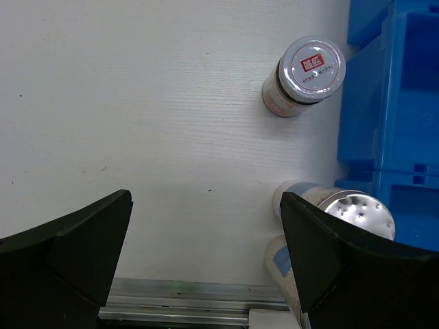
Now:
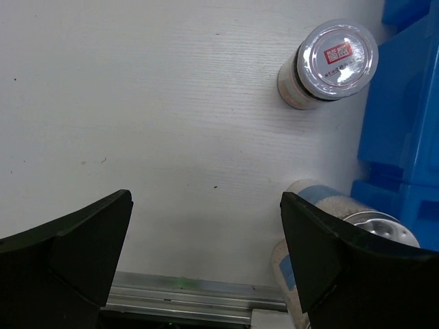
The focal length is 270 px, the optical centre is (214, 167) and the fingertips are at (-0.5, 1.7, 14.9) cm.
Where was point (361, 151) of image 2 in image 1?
[340, 152]
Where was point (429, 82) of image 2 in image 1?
[387, 85]
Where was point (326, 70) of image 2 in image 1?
[304, 77]
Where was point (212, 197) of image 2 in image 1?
[207, 200]
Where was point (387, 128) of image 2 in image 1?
[359, 128]
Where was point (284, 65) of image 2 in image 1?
[267, 78]
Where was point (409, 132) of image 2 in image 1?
[376, 127]
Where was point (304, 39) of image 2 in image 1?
[283, 52]
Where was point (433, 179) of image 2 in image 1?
[399, 165]
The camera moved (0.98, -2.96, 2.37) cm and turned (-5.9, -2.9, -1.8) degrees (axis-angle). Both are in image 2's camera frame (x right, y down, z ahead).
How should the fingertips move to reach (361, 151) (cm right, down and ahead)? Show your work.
In image 1: (340, 152)
Lens distortion: small
Corrected for the turn = (340, 152) rotated by (5.9, 2.9, 1.8) degrees = (359, 127)
Disparity in y = 127 − 151 = -24 px
Pixels from centre = 127 − 167 = -40 px
Depth = (focal length × move down − pixels from centre × move ahead) / disparity = (270 × (-2.96) − (-40) × 2.37) / (-24) = (-799.2 − (-94.8)) / (-24) = -704.4 / (-24) = 29.3 cm
Right of the camera ≈ 16.2 cm
Down from the camera ≈ -1.7 cm
Offset = (right, down, depth) − fingertips = (16.2, -1.7, 29.3) − (-0.5, 1.7, 14.9) = (16.7, -3.4, 14.4) cm
Between the fingers? no
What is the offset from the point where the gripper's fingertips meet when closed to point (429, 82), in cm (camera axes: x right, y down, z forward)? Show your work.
In image 1: (387, 85)
Lens distortion: small
Corrected for the turn = (387, 85) rotated by (5.9, 2.9, 1.8) degrees = (417, 56)
Disparity in y = 56 − 82 = -26 px
Pixels from centre = 56 − 167 = -111 px
Depth = (focal length × move down − pixels from centre × move ahead) / disparity = (270 × (-2.96) − (-111) × 2.37) / (-26) = (-799.2 − (-263.07)) / (-26) = -536.13 / (-26) = 20.6 cm
Right of the camera ≈ 16.6 cm
Down from the camera ≈ -6.5 cm
Offset = (right, down, depth) − fingertips = (16.6, -6.5, 20.6) − (-0.5, 1.7, 14.9) = (17.1, -8.2, 5.7) cm
Between the fingers? no
